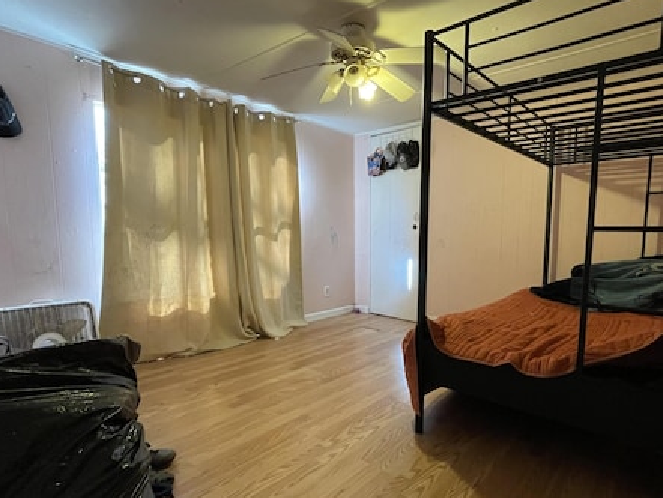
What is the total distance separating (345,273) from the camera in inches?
182

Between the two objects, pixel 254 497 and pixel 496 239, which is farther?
pixel 496 239

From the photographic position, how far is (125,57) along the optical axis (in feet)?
9.03

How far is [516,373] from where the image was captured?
1.47m

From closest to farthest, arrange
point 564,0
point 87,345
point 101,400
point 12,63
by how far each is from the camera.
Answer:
point 101,400 < point 87,345 < point 564,0 < point 12,63

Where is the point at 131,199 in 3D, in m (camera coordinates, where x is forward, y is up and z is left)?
(2.95, 0.34, 1.44)

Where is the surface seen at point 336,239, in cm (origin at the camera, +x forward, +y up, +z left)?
(451, 8, -9)

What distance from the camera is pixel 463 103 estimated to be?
1.59 metres

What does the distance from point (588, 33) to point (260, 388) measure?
111 inches

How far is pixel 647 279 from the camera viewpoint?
6.56 feet

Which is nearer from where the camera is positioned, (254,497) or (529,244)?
(254,497)

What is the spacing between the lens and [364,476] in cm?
149

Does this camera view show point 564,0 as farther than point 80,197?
No

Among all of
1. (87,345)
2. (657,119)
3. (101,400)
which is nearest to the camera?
(101,400)

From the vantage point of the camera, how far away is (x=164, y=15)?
2.20 metres

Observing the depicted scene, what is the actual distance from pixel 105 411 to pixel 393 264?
139 inches

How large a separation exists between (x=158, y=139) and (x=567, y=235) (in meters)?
3.27

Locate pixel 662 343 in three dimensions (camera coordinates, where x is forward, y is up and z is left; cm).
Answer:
(112, -31, -109)

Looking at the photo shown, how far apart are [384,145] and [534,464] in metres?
3.53

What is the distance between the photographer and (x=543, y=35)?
2053 millimetres

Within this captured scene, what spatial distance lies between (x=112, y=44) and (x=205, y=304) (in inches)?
75.2

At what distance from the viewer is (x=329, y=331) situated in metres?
3.80

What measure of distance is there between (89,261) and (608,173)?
3846mm
